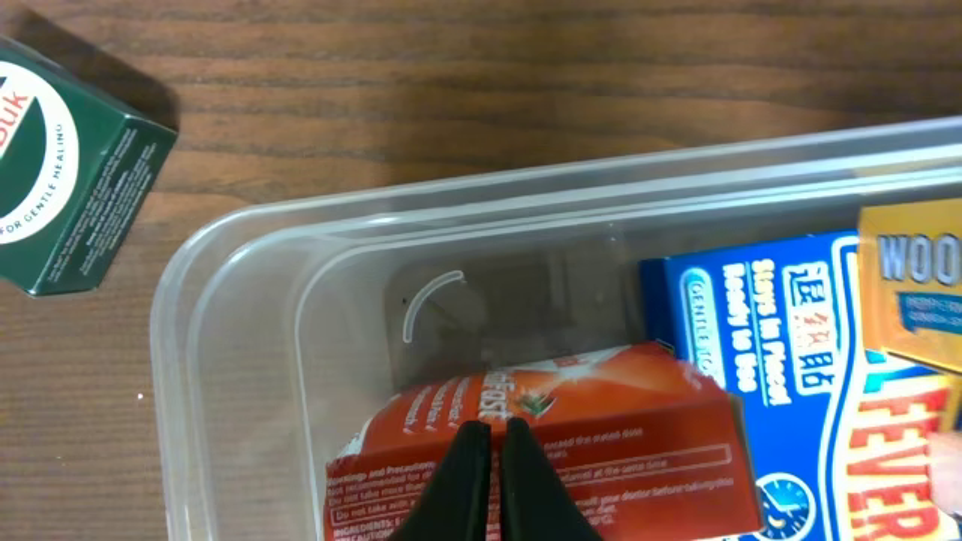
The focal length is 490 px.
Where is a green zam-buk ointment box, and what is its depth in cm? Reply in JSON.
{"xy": [84, 151], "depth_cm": 14.7}
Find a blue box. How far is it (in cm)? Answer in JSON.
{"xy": [749, 310], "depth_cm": 13.8}
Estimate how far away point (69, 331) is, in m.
0.174
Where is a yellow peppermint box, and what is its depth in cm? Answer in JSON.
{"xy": [910, 233], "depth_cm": 12.0}
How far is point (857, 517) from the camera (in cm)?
14.0
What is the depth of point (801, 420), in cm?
13.9
